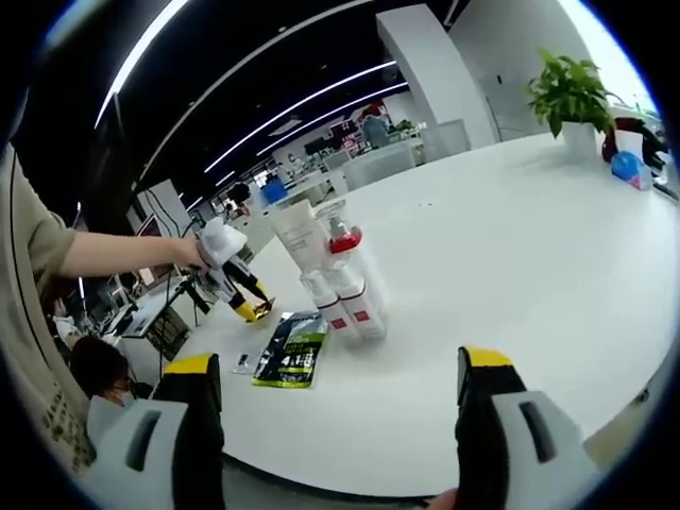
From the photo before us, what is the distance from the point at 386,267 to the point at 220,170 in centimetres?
577.3

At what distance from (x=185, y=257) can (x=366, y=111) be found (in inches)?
225.60

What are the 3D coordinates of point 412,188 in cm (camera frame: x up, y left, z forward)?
(23.6, -26.6, 74.1)

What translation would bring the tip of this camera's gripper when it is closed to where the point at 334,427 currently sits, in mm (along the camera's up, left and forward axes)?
(-126, 15, 56)

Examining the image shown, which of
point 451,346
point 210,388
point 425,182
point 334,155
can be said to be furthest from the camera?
point 334,155

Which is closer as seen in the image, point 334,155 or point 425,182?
point 425,182

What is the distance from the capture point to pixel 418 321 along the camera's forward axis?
26.5 cm

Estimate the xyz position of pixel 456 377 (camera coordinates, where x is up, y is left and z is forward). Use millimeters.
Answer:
(-121, -117, 174)

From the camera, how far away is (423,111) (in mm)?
2247

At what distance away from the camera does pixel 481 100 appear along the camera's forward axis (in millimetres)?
1743

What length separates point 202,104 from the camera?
224.4 cm

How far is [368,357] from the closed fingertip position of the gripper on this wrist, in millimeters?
146

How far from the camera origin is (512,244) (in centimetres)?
27.8

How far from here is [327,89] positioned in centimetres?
373.3

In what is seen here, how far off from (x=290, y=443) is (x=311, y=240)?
0.804ft

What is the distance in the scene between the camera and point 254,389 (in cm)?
27.5

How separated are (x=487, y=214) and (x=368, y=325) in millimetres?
349

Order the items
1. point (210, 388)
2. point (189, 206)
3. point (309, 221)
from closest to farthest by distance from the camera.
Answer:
point (210, 388) → point (309, 221) → point (189, 206)

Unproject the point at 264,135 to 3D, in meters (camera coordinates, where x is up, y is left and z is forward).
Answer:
(2.940, 1.816, 4.734)

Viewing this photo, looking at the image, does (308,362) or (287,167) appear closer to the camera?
(308,362)

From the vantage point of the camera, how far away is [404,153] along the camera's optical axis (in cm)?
113.0

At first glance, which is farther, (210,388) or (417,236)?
(417,236)

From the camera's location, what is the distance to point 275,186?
9.555 feet

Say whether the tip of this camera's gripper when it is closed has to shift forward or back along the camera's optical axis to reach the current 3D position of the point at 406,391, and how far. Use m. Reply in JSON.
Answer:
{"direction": "forward", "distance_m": 0.062}

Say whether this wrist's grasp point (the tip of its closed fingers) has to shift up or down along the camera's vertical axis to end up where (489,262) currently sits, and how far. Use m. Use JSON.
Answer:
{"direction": "up", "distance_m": 0.043}

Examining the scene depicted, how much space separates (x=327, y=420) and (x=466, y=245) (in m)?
0.34

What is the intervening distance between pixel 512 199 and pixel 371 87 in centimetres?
564.8
